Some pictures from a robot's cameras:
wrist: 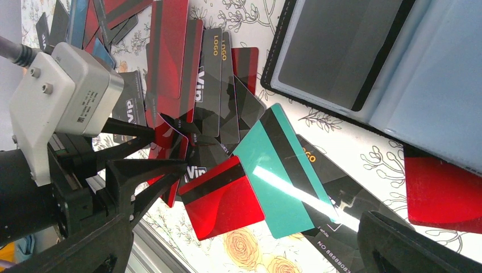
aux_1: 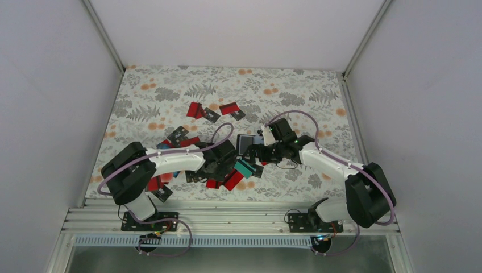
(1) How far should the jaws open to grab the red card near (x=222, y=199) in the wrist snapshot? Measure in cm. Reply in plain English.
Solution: I'd put it at 5.4 cm.
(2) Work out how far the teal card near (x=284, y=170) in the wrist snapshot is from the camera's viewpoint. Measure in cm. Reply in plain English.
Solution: Around 17.0 cm.
